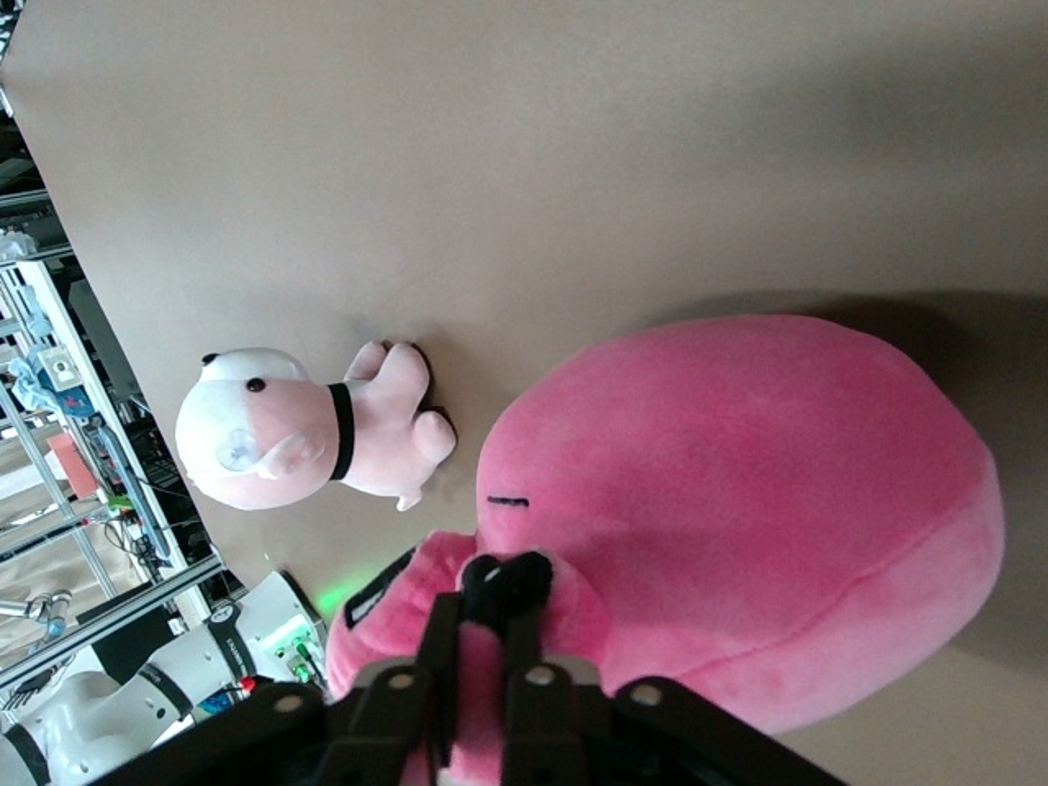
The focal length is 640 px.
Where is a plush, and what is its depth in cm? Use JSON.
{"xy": [758, 503], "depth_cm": 16.3}
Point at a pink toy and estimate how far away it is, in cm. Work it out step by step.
Location: (264, 434)
Opposite edges: (177, 424), (451, 427)
Apparent size = √((451 − 177)² + (427 − 424)²) = 274 px
True size ≈ 18.6 cm
Distance from the camera = focal length × true size / apparent size = 640 × 18.6 / 274 = 43.4 cm
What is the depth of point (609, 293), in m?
0.324
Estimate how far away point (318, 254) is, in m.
0.546
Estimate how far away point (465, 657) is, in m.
0.131
